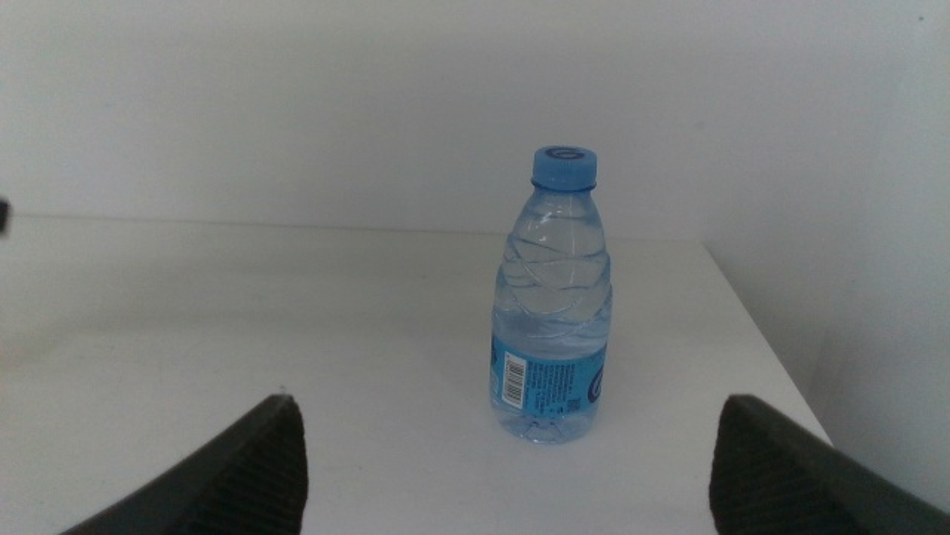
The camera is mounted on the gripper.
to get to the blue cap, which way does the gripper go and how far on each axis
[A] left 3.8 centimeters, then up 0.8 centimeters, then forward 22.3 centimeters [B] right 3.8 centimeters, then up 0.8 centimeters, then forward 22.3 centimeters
B
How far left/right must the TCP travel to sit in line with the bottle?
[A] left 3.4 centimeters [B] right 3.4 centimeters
B
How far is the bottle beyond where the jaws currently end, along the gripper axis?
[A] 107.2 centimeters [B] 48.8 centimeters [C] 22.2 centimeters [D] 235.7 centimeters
C
